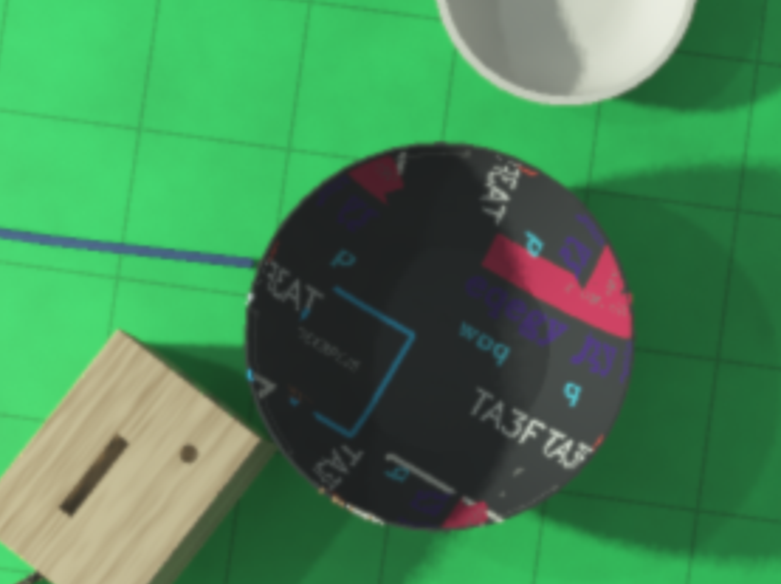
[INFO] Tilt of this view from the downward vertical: 8°
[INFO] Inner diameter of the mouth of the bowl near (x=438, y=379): 13.1 cm
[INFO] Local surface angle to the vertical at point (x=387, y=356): 90°
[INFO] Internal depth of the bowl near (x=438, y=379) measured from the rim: 4.9 cm
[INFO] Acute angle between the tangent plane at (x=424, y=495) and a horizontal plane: 52°
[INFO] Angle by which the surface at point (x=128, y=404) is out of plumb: 90°
